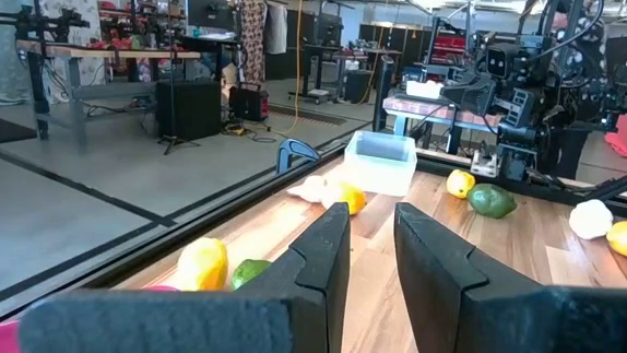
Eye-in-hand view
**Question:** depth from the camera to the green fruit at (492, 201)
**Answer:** Roughly 565 millimeters from the viewpoint.

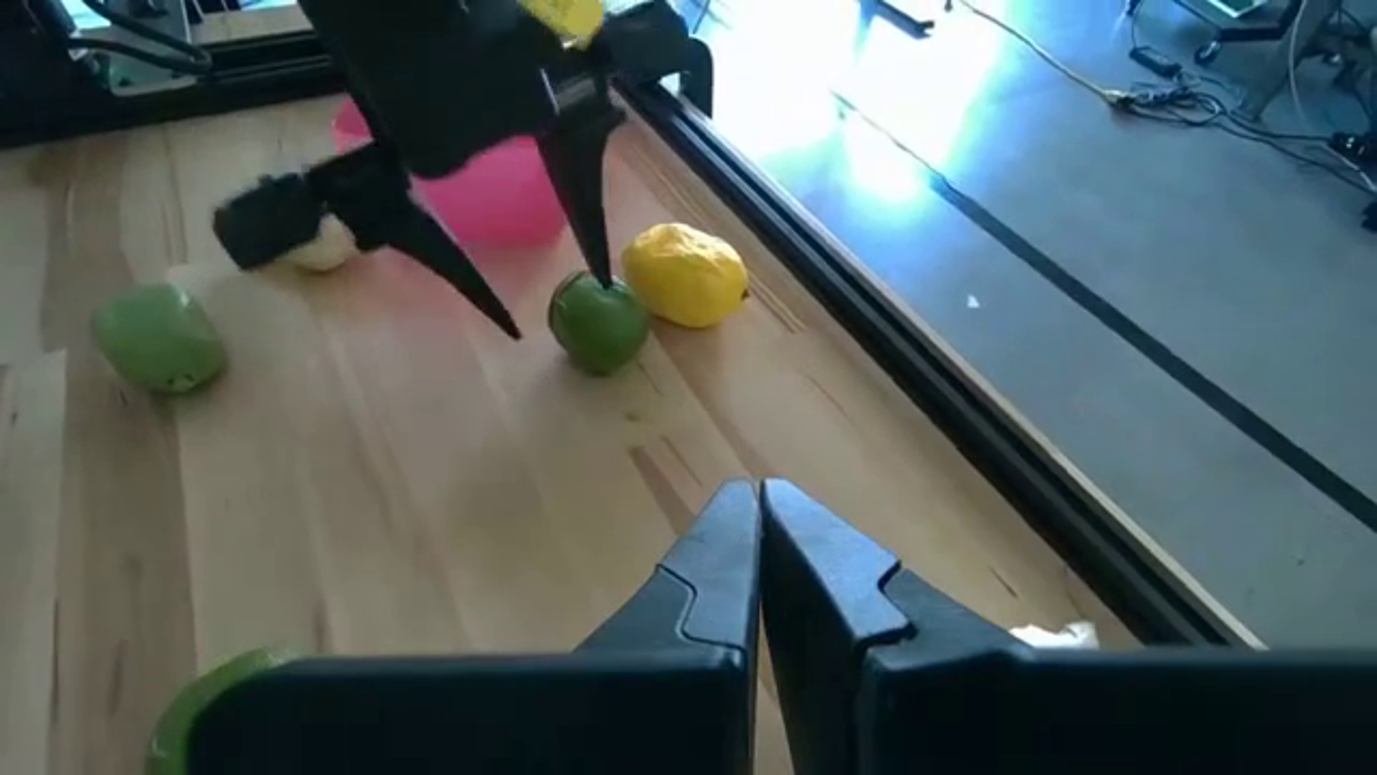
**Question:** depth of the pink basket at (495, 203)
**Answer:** Roughly 392 millimeters from the viewpoint.

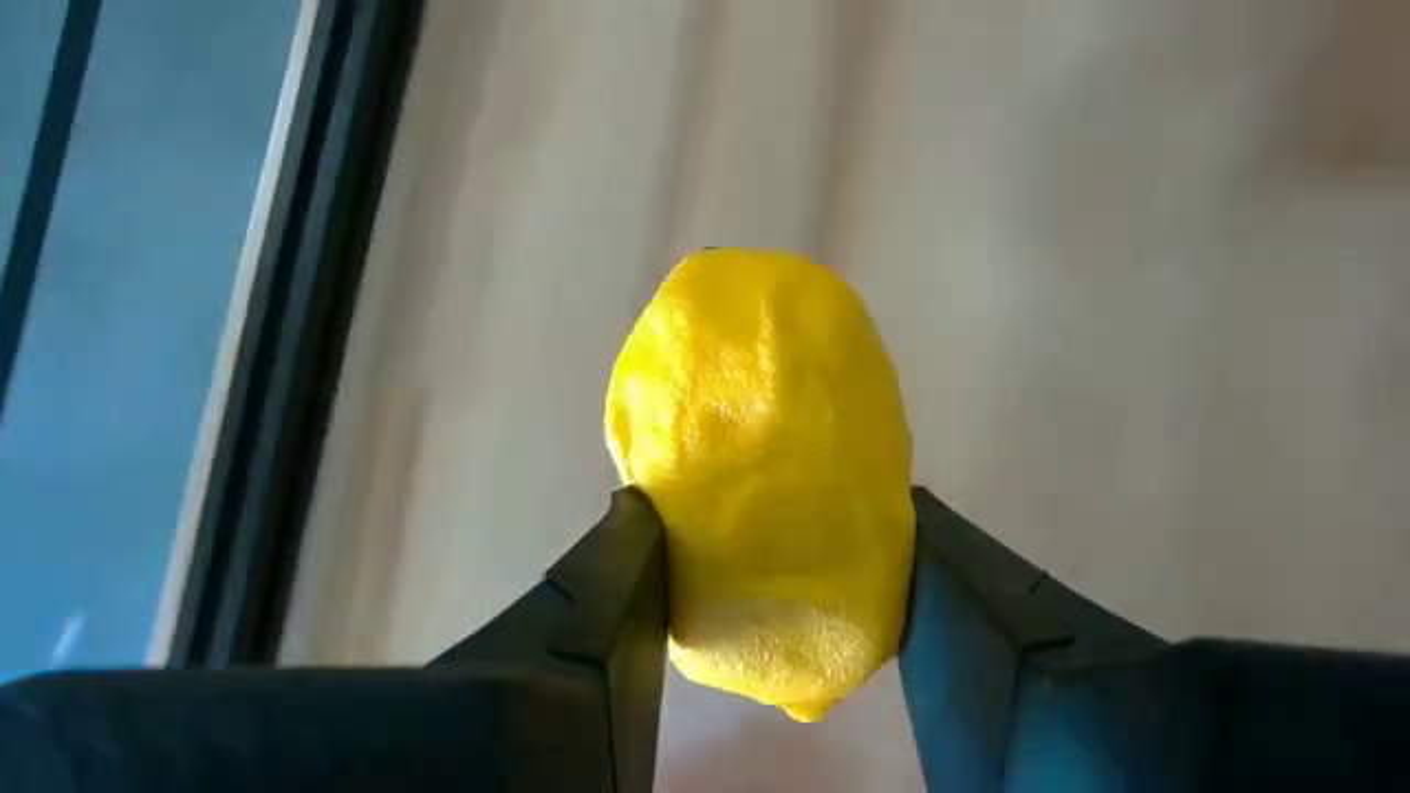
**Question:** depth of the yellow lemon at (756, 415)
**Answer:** Roughly 85 millimeters from the viewpoint.

